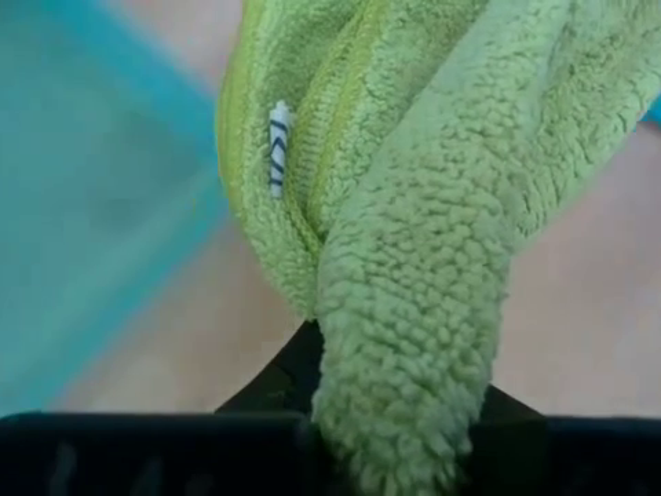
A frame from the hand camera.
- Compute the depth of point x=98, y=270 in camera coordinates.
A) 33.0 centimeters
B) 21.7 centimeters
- B)
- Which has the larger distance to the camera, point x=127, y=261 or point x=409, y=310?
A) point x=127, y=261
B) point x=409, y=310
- A)
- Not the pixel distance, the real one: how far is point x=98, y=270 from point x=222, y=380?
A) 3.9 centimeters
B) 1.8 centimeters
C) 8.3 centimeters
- C)
